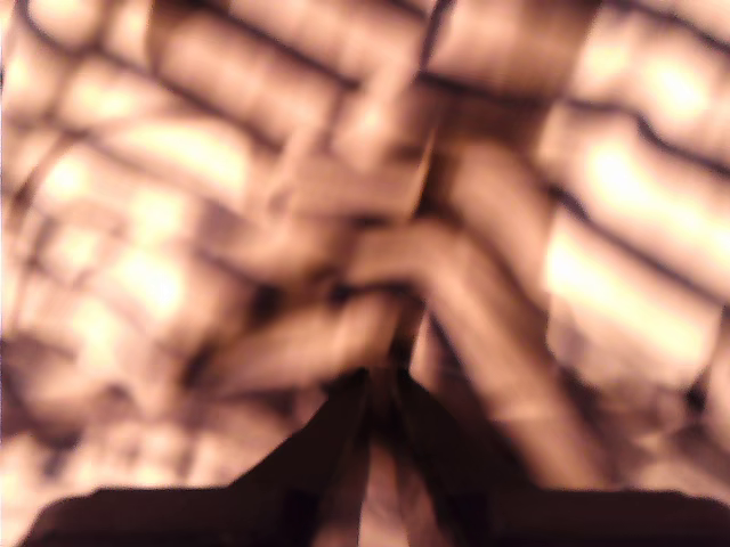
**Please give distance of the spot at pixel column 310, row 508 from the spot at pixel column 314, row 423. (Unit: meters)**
0.032 m

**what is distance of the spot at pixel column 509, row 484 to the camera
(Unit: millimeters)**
79 mm

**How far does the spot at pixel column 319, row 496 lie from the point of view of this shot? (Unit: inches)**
2.9 in

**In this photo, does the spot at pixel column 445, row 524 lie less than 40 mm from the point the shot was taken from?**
no

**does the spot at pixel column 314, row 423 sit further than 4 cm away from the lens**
yes

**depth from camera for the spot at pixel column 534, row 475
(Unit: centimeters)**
12.5 cm

